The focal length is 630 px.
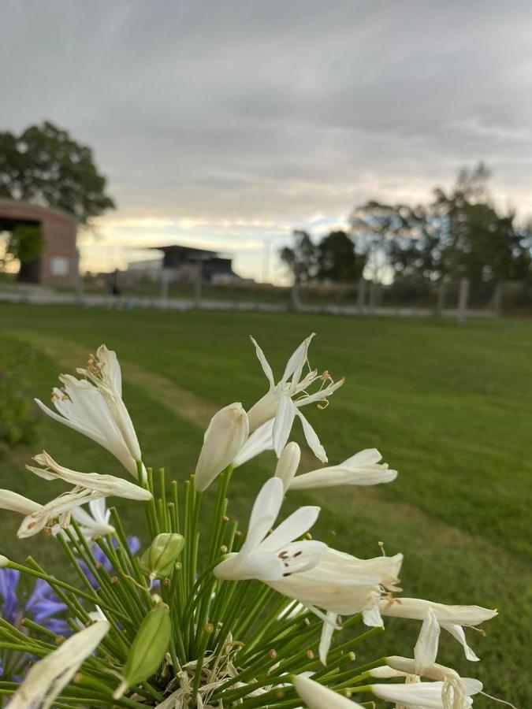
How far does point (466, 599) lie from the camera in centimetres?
278

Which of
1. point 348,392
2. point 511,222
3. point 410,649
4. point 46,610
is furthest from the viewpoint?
point 511,222

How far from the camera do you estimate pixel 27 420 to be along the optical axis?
454 cm

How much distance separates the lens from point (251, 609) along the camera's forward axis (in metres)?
0.75

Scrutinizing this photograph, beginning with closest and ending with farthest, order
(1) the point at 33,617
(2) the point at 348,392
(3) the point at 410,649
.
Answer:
1. (1) the point at 33,617
2. (3) the point at 410,649
3. (2) the point at 348,392

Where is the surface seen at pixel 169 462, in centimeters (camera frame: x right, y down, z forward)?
(-71, 79, 459)

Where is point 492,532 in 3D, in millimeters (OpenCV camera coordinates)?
(1263, 997, 3514)

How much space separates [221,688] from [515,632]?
2307 mm

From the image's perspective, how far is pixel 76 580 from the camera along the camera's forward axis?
2734 mm

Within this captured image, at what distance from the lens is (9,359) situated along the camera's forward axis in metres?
4.81

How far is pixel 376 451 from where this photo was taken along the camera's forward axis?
73cm

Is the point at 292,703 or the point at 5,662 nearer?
the point at 292,703

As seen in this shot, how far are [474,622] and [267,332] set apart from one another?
15.1 metres

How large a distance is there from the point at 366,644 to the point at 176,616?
198cm

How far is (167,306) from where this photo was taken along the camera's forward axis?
25.6m

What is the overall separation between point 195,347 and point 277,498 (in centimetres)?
1106

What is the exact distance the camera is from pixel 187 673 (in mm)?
662

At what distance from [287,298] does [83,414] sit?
28.1 meters

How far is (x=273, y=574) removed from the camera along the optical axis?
0.52m

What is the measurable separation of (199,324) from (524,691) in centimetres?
1566

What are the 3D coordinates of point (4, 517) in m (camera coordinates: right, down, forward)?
(-1.43, 0.89, 3.45)

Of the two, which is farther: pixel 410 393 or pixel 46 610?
pixel 410 393

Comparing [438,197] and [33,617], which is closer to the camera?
[33,617]
